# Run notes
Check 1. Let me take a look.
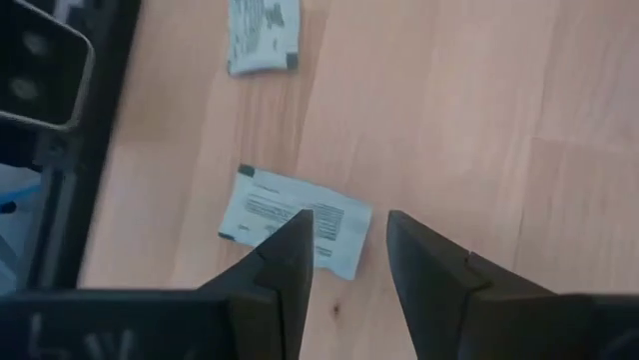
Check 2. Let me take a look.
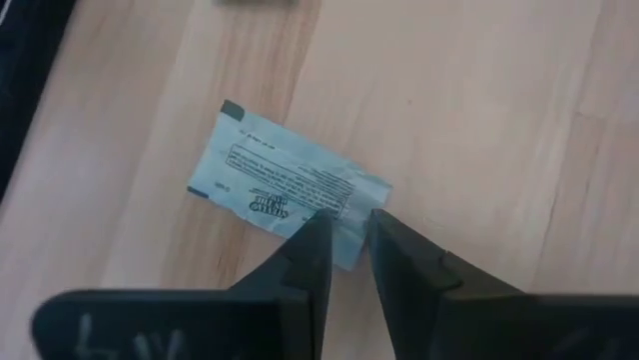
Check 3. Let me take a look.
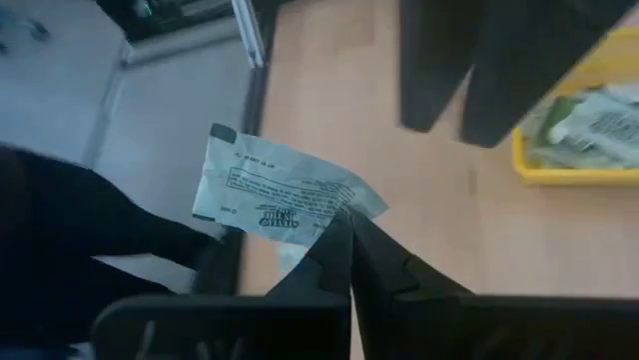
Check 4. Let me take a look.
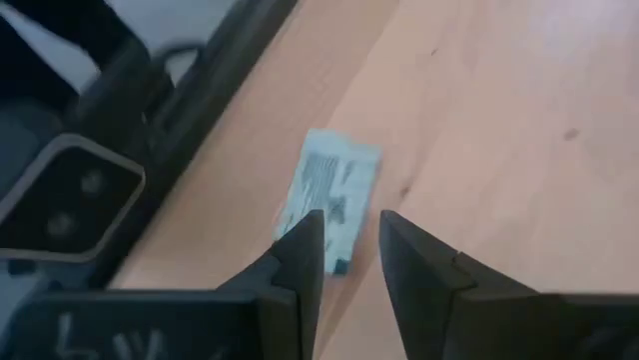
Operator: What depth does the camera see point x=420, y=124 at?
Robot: 14.9 centimeters
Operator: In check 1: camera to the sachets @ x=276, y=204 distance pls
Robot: 14.0 centimeters
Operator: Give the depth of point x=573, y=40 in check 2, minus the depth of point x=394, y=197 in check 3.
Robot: -22.7 centimeters
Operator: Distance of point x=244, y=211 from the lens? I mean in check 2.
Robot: 7.9 centimeters
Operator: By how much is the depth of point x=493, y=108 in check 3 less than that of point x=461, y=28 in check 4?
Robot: 7.3 centimeters
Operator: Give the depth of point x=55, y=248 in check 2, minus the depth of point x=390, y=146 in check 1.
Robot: -5.3 centimeters
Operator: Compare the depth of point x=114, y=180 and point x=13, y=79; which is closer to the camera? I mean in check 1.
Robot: Point x=13, y=79
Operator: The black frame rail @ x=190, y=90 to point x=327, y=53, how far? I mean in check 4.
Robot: 7.2 centimeters
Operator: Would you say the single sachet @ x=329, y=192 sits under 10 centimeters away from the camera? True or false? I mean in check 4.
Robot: False
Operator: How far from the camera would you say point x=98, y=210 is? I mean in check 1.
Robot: 15.3 centimeters
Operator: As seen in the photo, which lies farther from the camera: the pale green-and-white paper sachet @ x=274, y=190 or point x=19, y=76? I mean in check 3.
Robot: Point x=19, y=76
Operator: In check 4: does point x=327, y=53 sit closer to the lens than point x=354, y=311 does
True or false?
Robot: False
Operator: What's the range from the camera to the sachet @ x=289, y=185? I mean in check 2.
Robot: 7.9 centimeters
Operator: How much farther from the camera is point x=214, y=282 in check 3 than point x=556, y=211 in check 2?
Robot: 24.9 centimeters
